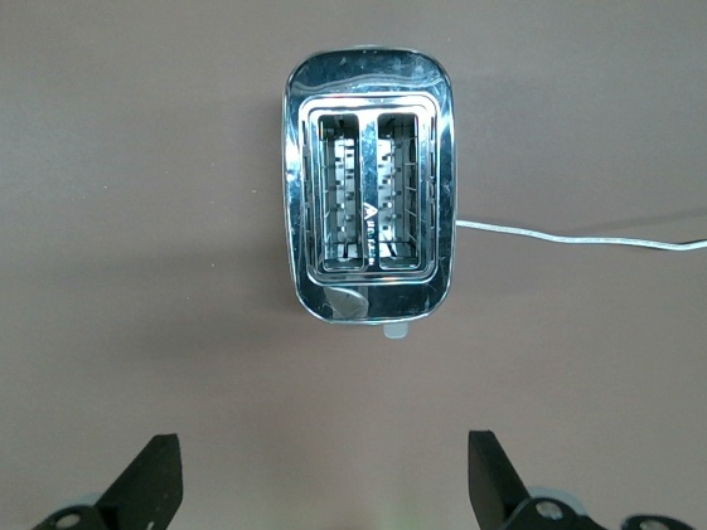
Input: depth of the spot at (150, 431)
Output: 0.68 meters, roughly.
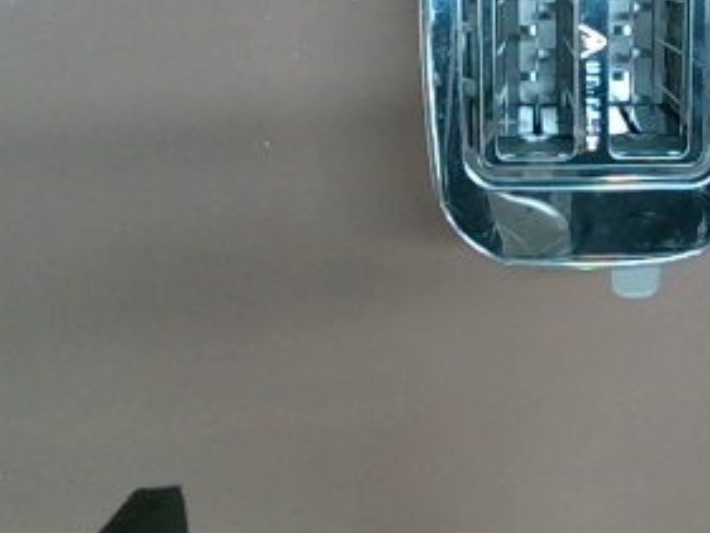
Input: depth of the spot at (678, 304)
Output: 0.64 meters, roughly.
